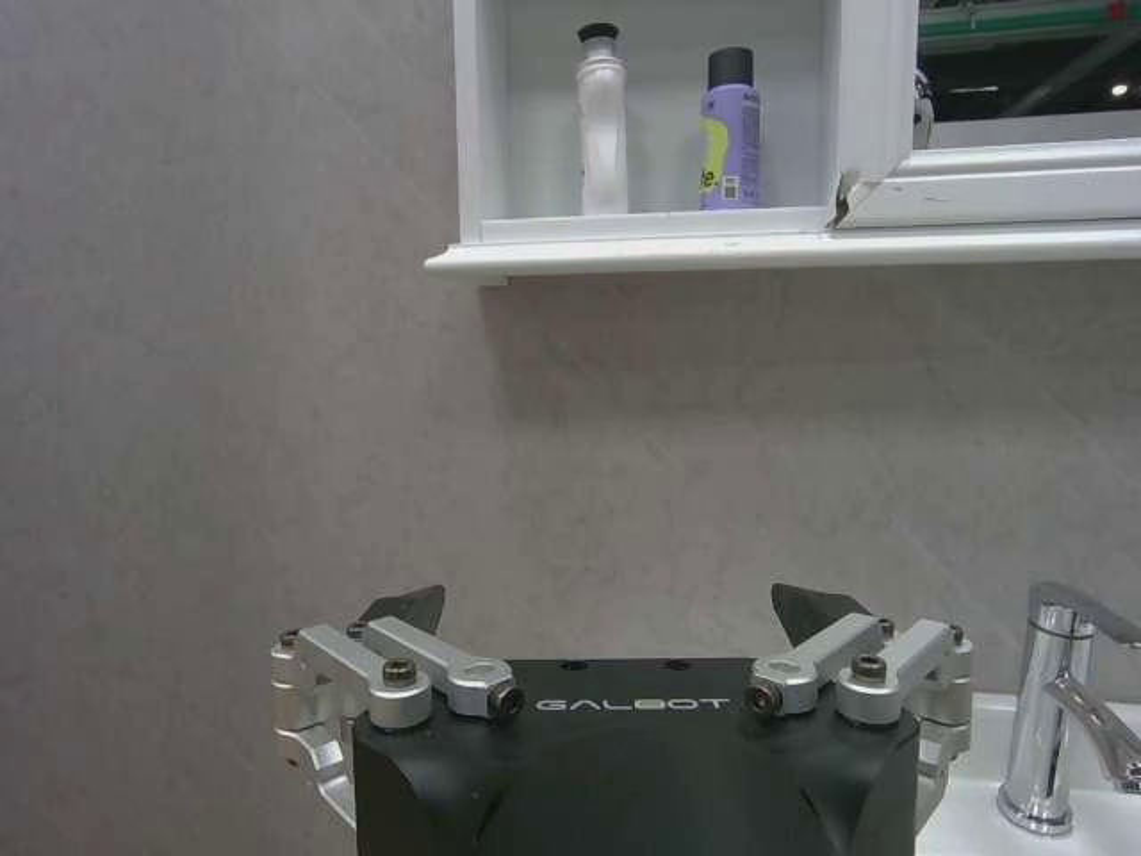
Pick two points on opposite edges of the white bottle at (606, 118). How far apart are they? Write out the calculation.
Physical size: about 3.4 cm
Edges: (580, 119), (625, 118)
Size in pixels = sqrt((625 - 580)^2 + (119 - 118)^2) = 45 px
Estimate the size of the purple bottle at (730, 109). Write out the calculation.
Physical size: about 11.4 cm
Edges: (730, 49), (730, 207)
Size in pixels = 207 - 49 = 158 px
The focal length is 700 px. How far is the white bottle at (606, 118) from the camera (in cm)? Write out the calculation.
Depth = focal length * physical size / size in pixels = 700 * 3.4 / 45 = 52.9 cm
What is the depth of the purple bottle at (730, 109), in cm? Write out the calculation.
Depth = focal length * physical size / size in pixels = 700 * 11.4 / 158 = 50.5 cm
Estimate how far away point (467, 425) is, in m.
0.65
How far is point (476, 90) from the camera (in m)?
0.52
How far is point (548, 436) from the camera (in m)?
0.64
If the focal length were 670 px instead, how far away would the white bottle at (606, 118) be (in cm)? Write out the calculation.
Depth = focal length * physical size / size in pixels = 670 * 3.4 / 45 = 50.6 cm
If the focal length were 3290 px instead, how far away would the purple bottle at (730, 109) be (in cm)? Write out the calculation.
Depth = focal length * physical size / size in pixels = 3290 * 11.4 / 158 = 237.4 cm
